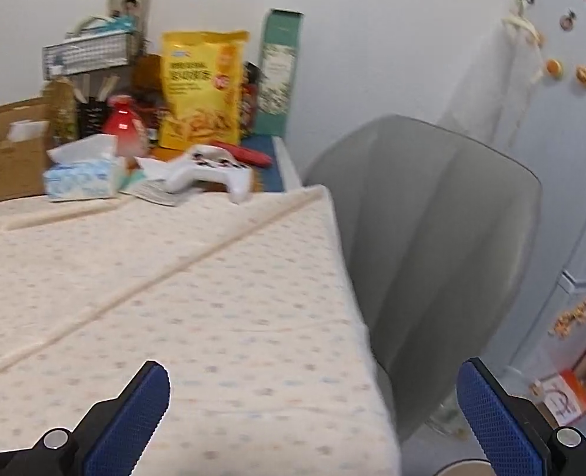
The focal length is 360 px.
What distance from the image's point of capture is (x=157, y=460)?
0.224 metres

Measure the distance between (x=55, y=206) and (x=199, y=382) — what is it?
425 mm

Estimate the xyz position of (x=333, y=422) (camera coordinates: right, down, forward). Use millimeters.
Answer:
(33, 153, 273)

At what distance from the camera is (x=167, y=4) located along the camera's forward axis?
31.93 inches

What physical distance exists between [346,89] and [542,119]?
2.000ft

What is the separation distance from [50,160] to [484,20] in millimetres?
1256

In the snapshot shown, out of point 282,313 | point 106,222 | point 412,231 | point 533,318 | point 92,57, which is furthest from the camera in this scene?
point 533,318

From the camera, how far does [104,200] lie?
21.70 inches

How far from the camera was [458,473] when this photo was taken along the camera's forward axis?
0.527 metres

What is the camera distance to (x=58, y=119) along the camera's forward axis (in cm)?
67.1

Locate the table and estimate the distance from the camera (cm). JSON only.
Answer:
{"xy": [134, 297], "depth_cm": 37.8}

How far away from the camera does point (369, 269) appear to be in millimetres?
718

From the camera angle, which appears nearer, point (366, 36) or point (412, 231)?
point (412, 231)

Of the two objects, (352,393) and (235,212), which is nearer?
(352,393)

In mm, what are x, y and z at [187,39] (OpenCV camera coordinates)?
(-244, -455, 716)

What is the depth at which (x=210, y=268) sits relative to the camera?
0.439 meters

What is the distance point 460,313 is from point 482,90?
855 mm

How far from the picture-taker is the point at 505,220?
0.479 metres
